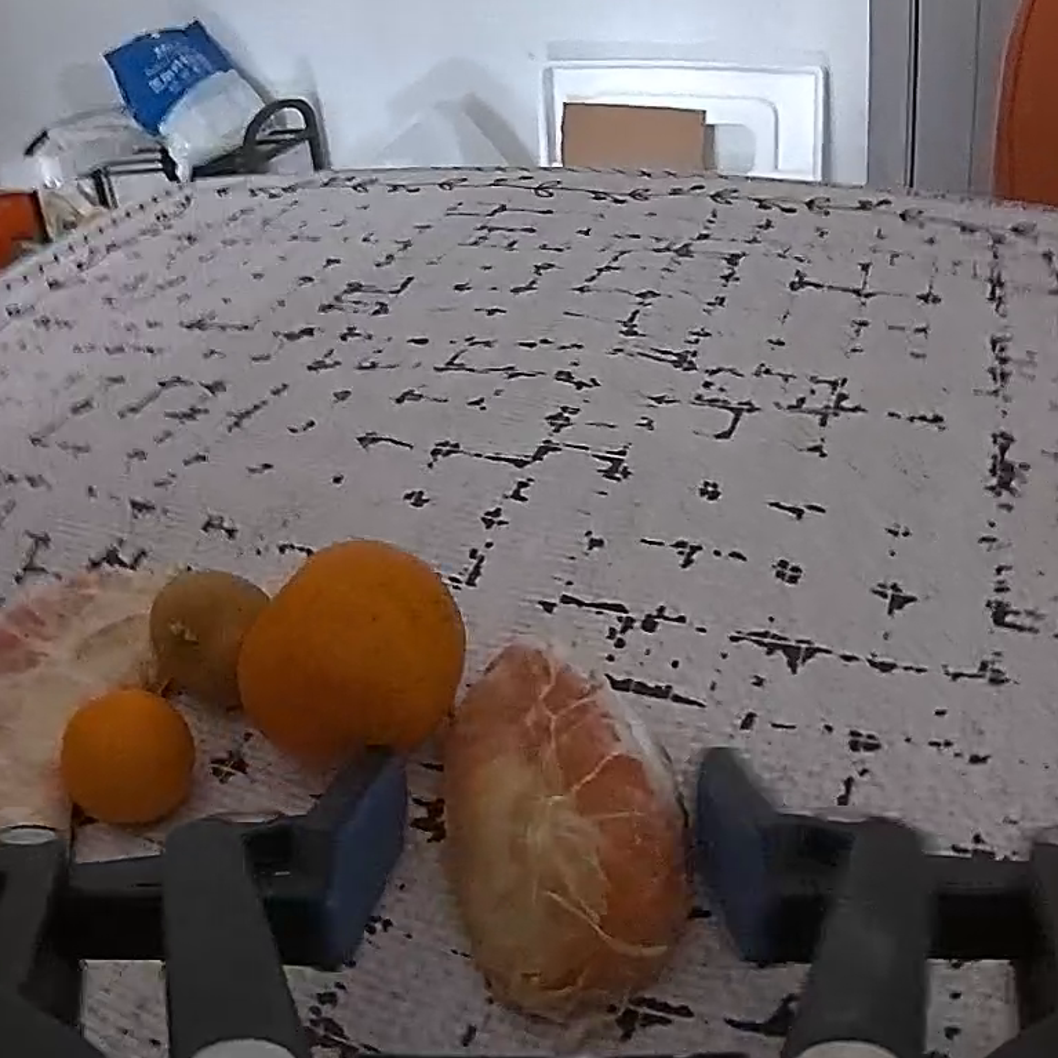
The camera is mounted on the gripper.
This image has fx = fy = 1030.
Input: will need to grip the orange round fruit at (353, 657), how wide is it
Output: I'd say 39 mm.
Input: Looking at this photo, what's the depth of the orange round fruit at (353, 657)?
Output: Maybe 160 mm.
